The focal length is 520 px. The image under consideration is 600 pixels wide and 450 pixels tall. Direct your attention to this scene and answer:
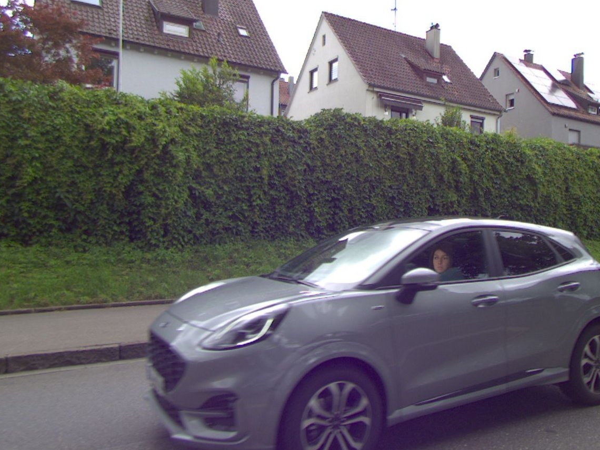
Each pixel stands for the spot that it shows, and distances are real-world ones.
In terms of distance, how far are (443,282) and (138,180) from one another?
25.8 feet

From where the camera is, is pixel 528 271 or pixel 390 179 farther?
pixel 390 179

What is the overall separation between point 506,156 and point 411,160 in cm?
358

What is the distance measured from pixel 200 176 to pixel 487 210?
8553 mm

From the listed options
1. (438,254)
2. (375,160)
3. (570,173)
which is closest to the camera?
(438,254)

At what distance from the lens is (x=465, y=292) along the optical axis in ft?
12.6

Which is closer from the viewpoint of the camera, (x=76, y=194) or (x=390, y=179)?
(x=76, y=194)

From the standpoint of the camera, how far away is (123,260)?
964 cm

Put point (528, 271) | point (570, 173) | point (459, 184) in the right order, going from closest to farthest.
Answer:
point (528, 271) < point (459, 184) < point (570, 173)

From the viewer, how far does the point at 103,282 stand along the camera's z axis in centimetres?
876

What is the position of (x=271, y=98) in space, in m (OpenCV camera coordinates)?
(-1.32, -5.69, 24.12)

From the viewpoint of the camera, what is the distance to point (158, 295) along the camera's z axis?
8.67m

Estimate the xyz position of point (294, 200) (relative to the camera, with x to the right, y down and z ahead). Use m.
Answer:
(-0.11, -0.55, 12.10)

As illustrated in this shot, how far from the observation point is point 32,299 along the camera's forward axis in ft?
26.0

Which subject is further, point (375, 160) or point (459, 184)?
point (459, 184)

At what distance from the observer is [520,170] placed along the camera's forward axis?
1537cm

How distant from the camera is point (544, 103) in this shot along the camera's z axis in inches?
1319

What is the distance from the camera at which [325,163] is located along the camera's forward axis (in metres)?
12.6

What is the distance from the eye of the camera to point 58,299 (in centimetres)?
809

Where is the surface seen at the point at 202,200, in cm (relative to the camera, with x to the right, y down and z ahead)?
(-207, -52, 1120)

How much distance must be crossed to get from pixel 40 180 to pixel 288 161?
510cm

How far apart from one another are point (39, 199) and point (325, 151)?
624cm

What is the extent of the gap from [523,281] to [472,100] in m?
28.3
